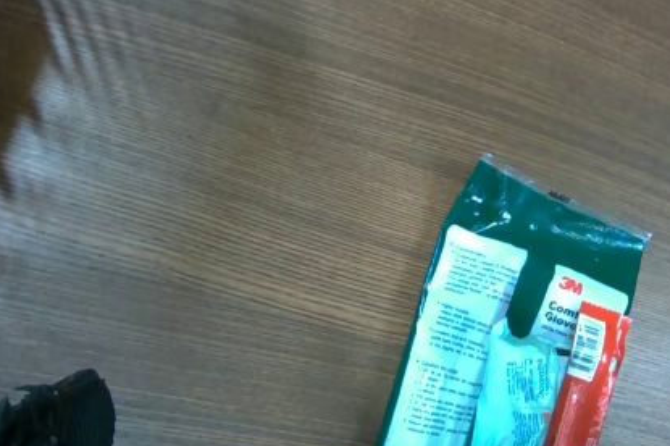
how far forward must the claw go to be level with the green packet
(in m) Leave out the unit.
0.20
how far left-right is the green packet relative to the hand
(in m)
right 0.07
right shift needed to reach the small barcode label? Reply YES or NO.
YES
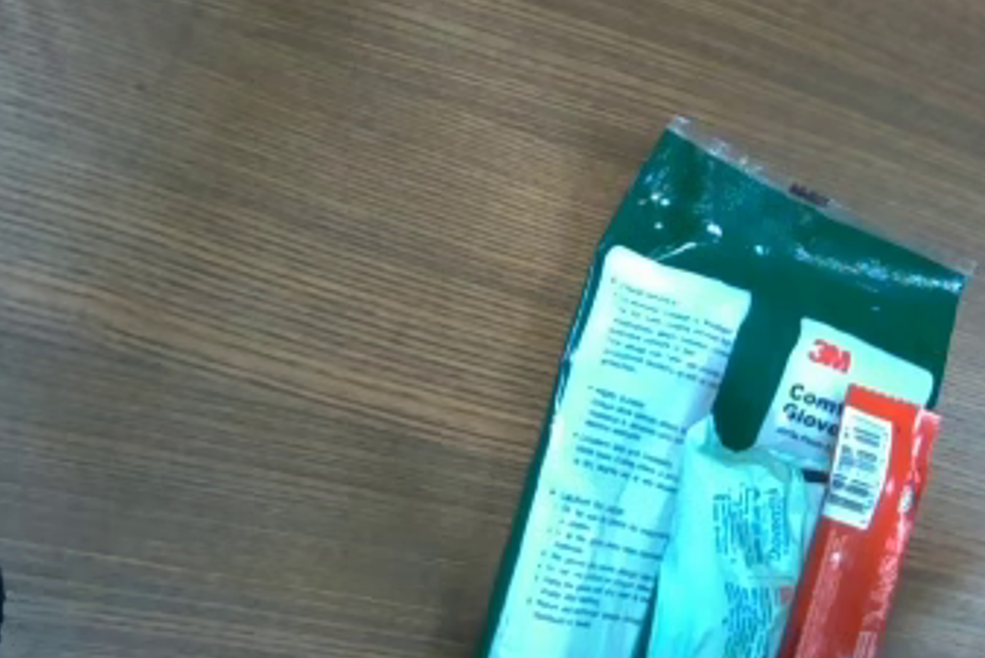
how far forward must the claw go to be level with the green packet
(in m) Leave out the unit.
0.20
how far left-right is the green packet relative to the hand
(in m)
right 0.07
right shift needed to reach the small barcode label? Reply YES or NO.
YES
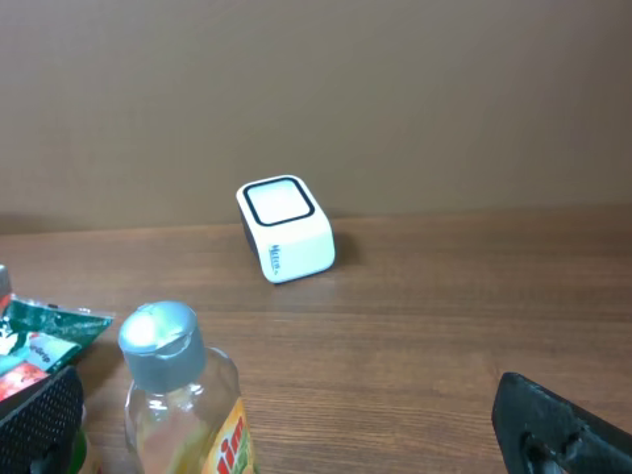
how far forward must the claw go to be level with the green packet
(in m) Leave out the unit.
0.24
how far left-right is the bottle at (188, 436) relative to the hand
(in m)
left 0.04
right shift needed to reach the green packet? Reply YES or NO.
NO
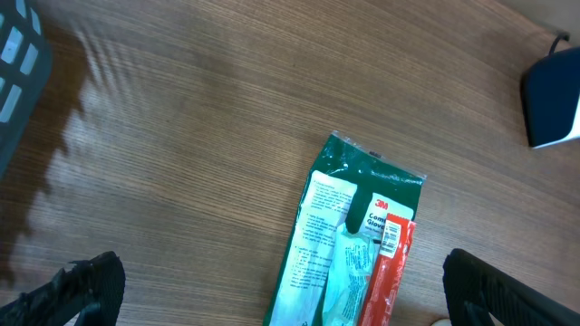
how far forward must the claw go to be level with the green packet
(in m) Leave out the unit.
0.20
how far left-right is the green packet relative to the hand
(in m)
right 0.07
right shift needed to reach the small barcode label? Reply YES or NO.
YES
